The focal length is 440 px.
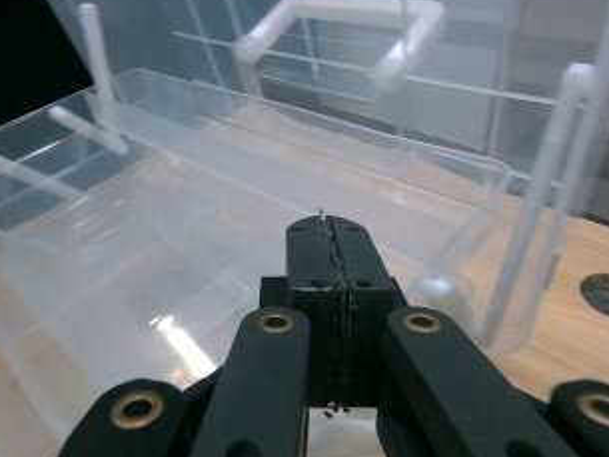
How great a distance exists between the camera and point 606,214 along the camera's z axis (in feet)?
4.294

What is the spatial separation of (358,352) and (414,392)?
0.020m

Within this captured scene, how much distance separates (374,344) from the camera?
83 millimetres

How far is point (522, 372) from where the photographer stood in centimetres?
31.3

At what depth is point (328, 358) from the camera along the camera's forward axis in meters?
0.084

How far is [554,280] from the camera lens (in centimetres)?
37.5

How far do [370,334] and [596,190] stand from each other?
5.248ft

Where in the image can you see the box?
(164, 246)

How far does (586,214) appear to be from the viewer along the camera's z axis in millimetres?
1319

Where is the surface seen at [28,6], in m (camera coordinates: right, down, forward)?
(-0.370, -0.298, 0.561)

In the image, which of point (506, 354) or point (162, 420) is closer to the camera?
point (162, 420)

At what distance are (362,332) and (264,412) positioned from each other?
0.033 metres

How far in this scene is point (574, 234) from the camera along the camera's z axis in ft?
1.349

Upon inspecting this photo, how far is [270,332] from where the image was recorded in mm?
69

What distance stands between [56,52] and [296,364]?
0.707 m

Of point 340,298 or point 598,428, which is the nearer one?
point 598,428

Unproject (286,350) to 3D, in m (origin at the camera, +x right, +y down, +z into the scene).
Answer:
(-0.003, 0.018, 0.065)

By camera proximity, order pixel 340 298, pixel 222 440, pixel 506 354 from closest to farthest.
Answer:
1. pixel 222 440
2. pixel 340 298
3. pixel 506 354
